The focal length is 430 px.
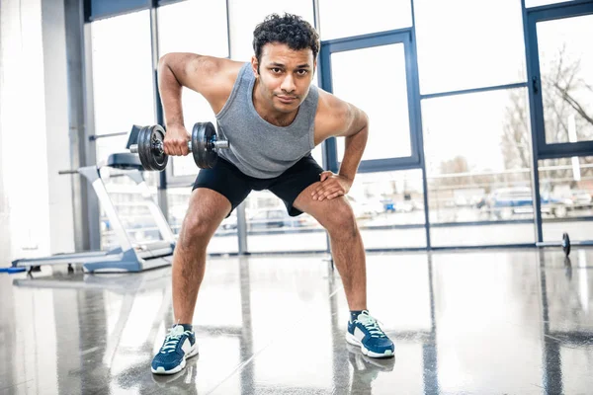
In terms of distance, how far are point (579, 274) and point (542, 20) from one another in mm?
2665

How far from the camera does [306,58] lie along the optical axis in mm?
1311

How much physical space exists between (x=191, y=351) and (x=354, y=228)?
0.70m

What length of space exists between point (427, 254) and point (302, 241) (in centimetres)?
146

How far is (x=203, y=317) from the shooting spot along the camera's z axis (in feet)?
6.54

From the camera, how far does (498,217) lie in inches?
170

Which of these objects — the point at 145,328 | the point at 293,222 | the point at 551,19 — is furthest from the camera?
the point at 293,222

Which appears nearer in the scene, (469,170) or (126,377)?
(126,377)

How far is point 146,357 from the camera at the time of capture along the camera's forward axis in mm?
1459

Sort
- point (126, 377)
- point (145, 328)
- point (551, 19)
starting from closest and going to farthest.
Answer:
1. point (126, 377)
2. point (145, 328)
3. point (551, 19)

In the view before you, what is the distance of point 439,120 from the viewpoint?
14.3ft

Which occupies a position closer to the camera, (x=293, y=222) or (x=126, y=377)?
(x=126, y=377)

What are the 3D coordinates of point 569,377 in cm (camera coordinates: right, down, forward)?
(70, 46, 110)

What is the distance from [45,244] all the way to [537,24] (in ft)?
18.8

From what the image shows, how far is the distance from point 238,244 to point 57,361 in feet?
11.2

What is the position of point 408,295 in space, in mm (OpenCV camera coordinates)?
(582, 510, 2209)

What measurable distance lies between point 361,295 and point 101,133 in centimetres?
501

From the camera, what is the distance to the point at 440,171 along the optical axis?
4367mm

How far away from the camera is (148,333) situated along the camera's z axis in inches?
69.6

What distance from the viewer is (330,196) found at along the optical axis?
1.54 metres

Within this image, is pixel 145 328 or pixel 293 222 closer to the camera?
pixel 145 328

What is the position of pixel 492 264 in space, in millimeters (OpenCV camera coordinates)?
(1435, 488, 3113)

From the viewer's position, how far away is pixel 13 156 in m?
5.09
